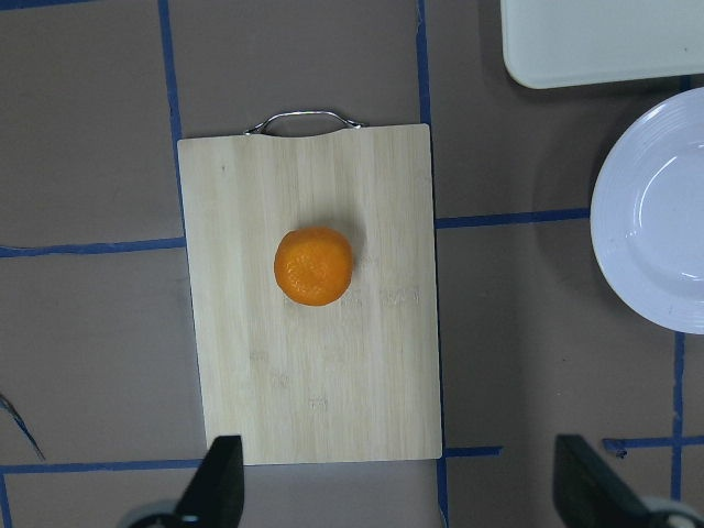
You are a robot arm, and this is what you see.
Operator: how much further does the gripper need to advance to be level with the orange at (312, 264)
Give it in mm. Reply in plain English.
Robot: The gripper's remaining advance to be level with the orange at (312, 264) is 275 mm.
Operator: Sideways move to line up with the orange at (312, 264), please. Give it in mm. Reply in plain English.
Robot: Lining my fingers up with the orange at (312, 264) takes a sideways move of 48 mm left.
